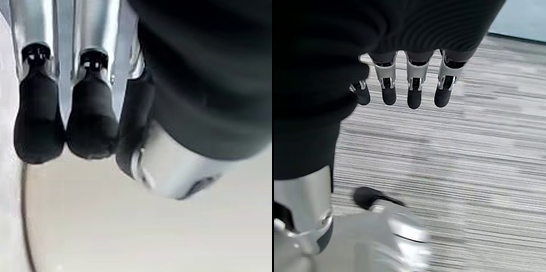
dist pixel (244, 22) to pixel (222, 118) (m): 0.021
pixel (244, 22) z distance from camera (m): 0.056
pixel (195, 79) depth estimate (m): 0.068
